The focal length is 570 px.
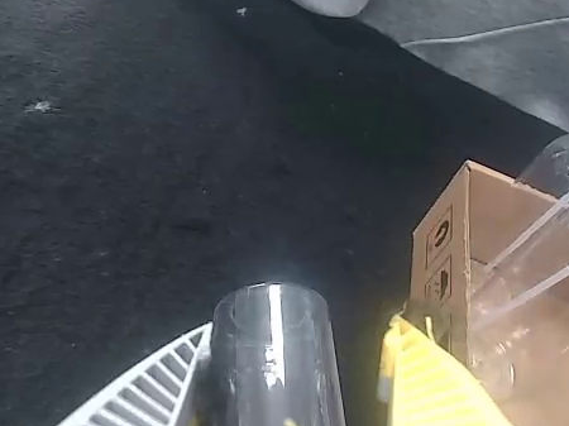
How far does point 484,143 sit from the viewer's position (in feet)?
1.29

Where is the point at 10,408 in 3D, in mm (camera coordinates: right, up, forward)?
(-90, -64, 186)

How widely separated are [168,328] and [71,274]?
0.04 m

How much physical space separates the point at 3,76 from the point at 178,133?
87mm

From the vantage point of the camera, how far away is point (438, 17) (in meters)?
0.41

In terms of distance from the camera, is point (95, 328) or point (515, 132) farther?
point (515, 132)

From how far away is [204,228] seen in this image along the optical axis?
262 mm

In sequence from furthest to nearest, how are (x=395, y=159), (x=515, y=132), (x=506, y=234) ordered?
(x=515, y=132) > (x=395, y=159) > (x=506, y=234)

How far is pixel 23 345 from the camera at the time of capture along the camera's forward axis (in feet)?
0.66

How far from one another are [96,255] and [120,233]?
0.051ft

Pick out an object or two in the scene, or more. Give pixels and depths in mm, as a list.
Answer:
- table cover [41, 187]: 246 mm

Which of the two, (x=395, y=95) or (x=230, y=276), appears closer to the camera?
(x=230, y=276)

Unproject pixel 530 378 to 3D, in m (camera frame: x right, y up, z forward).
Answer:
(0.115, -0.077, 0.267)

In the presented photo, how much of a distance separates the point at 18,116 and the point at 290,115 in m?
0.15

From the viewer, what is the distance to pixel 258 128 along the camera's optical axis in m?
0.32

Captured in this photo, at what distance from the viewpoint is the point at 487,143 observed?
1.295ft

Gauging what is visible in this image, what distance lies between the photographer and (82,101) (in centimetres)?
28.8

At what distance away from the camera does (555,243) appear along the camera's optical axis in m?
0.24
